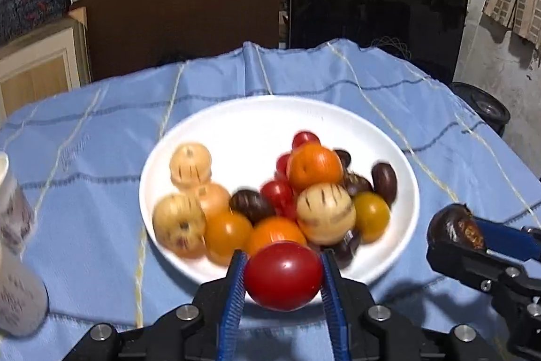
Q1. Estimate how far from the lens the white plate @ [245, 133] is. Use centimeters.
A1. 33.2 cm

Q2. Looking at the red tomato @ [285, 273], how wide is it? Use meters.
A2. 0.030 m

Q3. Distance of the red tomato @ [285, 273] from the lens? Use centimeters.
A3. 10.2 cm

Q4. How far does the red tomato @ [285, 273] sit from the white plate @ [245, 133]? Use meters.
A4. 0.252 m

